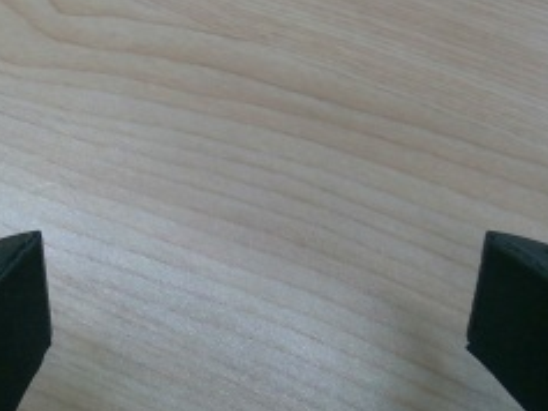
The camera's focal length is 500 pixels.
> Do you think the spot at pixel <419, 109> or the spot at pixel <82, 199> is closer to the camera?
[A] the spot at pixel <82, 199> [B] the spot at pixel <419, 109>
A
> Given the spot at pixel <445, 33> and the spot at pixel <246, 238>, return the one closer to the camera.
[A] the spot at pixel <246, 238> [B] the spot at pixel <445, 33>
A
> what is distance between the spot at pixel <246, 238> and the spot at pixel <445, 33>
[A] 11 inches [B] 4 inches [C] 19 inches [D] 6 inches
B
> Measure how far the spot at pixel <200, 389> and the spot at pixel <82, 199> are from each other.
[A] 5 inches [B] 2 inches
B
> What depth does the camera see the spot at pixel <190, 116> at?
[A] 4 inches [B] 6 inches
B
> Depth check: is the spot at pixel <484, 211> in front of the spot at pixel <200, 389> from the camera's point of view?
[A] No [B] Yes
A
> Find the distance between the spot at pixel <190, 116> and the spot at pixel <484, 211>. Round it.
3 inches.
